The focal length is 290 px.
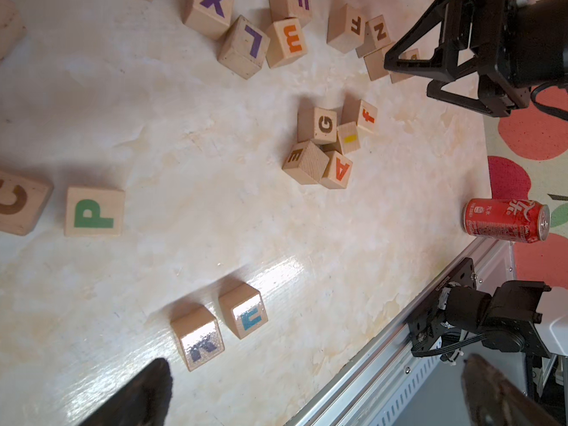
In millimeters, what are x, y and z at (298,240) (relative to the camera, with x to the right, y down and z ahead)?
(16, 27, 309)

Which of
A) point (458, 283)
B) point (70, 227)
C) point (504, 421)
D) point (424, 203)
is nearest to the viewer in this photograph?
point (504, 421)

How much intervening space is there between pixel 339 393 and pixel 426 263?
0.733 feet

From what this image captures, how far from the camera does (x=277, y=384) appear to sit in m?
0.305

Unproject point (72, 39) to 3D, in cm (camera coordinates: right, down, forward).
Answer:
(-14.0, -10.9, 20.6)

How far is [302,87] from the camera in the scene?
301mm

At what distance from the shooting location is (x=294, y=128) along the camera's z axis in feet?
0.981

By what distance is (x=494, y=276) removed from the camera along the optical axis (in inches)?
22.60

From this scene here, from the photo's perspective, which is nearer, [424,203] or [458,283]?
[424,203]

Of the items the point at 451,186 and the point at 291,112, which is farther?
the point at 451,186

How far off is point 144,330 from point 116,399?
0.174 meters

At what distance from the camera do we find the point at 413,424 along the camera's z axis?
1.447ft

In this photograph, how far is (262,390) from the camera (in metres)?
0.296

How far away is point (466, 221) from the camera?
484 millimetres

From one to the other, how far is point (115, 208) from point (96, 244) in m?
0.039

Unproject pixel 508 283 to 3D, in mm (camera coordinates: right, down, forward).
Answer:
(325, 95, 388)

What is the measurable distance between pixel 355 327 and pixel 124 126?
317 mm

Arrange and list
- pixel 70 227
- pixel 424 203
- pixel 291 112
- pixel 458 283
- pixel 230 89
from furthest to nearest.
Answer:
1. pixel 458 283
2. pixel 424 203
3. pixel 291 112
4. pixel 230 89
5. pixel 70 227

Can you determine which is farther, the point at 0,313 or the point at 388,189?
the point at 388,189

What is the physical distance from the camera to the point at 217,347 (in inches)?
9.37

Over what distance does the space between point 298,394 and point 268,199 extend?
20.3 cm

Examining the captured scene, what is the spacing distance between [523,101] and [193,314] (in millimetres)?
298

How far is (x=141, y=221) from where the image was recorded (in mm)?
233
